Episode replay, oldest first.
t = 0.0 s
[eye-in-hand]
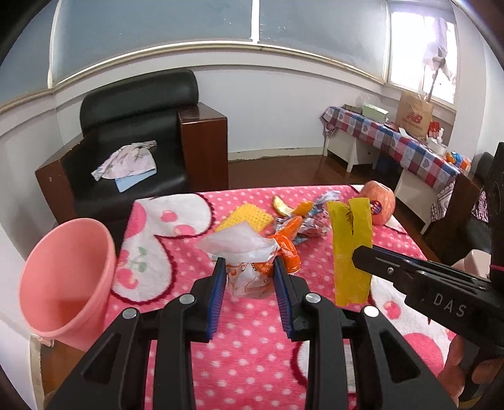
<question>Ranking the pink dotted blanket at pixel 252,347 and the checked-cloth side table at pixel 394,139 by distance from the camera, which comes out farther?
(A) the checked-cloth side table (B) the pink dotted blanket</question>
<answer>(A) the checked-cloth side table</answer>
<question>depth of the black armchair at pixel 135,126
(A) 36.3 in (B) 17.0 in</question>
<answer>(A) 36.3 in</answer>
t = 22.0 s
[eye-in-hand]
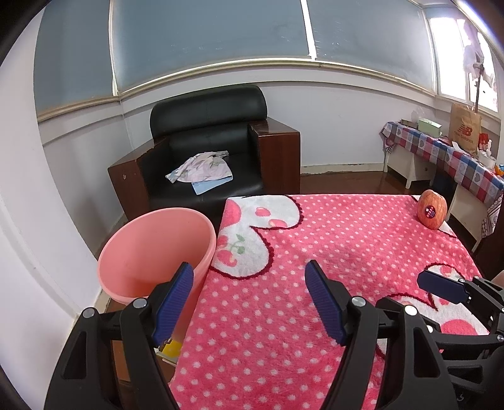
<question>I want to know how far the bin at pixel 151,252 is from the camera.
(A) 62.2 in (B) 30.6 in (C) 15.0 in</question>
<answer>(C) 15.0 in</answer>
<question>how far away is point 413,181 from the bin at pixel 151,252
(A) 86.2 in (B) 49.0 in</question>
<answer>(A) 86.2 in</answer>
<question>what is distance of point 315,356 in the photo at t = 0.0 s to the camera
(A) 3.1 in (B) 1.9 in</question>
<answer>(B) 1.9 in</answer>
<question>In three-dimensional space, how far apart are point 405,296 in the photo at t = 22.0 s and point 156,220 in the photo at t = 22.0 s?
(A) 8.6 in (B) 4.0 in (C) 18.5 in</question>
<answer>(C) 18.5 in</answer>
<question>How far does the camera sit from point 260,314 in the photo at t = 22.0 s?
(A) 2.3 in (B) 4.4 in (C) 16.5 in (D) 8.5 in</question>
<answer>(D) 8.5 in</answer>
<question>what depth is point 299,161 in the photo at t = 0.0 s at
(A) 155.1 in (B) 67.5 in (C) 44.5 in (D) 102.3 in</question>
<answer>(B) 67.5 in</answer>
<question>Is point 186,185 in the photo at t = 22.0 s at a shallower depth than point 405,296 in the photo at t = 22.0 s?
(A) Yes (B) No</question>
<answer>(B) No</answer>
